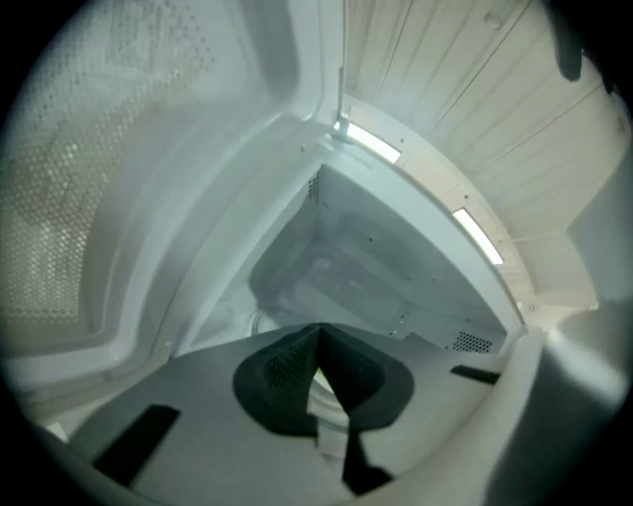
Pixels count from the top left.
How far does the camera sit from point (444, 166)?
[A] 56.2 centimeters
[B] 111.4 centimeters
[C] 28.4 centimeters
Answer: B
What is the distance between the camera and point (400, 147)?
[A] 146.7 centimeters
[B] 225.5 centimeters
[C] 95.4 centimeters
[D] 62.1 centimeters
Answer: A
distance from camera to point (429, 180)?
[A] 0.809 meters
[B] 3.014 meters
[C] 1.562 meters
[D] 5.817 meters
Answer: C
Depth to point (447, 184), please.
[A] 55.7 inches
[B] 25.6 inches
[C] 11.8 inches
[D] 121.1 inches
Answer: A
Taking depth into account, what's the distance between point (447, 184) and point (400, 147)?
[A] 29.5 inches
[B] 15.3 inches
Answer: A
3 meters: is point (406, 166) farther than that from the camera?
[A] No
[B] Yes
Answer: A
